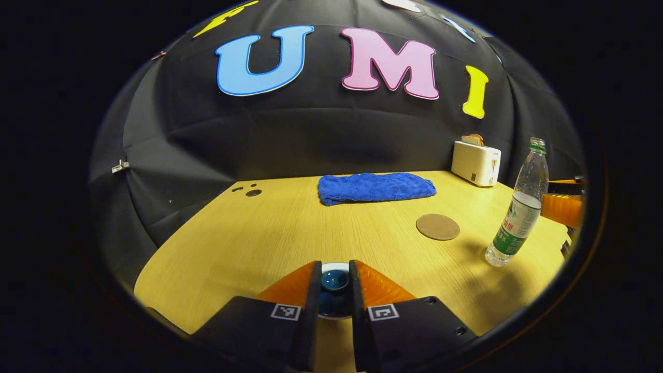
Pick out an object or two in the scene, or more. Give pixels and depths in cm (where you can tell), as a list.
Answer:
- dark blue lid (334, 280): 11.6 cm
- round brown coaster (437, 227): 27.3 cm
- white toaster (476, 163)
- folded blue towel (375, 187): 45.0 cm
- bottle (518, 212)

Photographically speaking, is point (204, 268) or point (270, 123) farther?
point (270, 123)

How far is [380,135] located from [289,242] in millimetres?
467

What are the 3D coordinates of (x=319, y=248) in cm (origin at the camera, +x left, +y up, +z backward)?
(2.0, -11.4, -25.5)

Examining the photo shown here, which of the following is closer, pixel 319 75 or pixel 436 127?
pixel 319 75

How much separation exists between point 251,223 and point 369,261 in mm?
261

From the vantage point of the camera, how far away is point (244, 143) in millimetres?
485

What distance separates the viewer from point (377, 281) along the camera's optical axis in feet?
0.330

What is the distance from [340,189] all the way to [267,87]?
0.412 metres

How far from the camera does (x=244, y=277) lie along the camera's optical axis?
187 millimetres

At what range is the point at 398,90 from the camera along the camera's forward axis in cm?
42.3

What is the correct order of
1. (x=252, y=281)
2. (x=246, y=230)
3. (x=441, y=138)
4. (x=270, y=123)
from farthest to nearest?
(x=441, y=138)
(x=270, y=123)
(x=246, y=230)
(x=252, y=281)

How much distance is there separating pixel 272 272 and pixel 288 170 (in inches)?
16.91

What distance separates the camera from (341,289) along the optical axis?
0.104 metres

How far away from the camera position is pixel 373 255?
0.761 feet

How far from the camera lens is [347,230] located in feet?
0.986

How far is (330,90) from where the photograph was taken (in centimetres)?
41.9

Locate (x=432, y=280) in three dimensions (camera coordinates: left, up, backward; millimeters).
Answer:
(-141, -146, -162)
